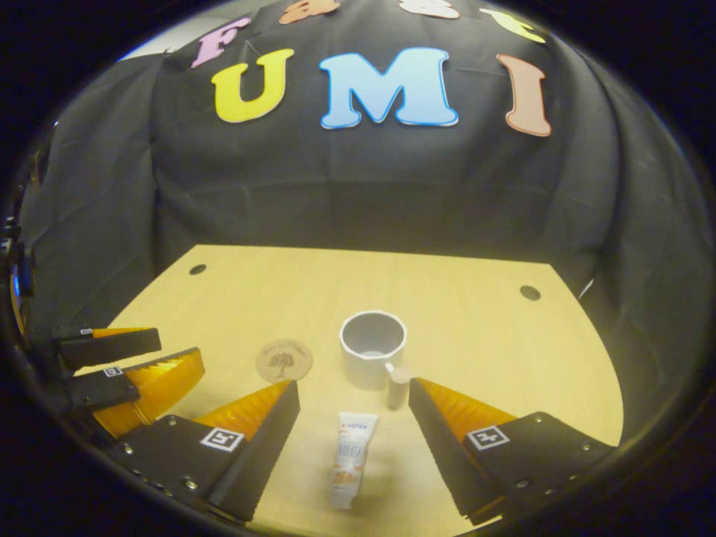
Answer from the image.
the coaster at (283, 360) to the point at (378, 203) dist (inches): 18.9
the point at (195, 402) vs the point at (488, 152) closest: point at (195, 402)
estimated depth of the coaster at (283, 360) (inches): 13.0
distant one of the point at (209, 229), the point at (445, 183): point at (209, 229)
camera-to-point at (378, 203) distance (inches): 24.0
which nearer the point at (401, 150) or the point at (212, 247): point at (401, 150)
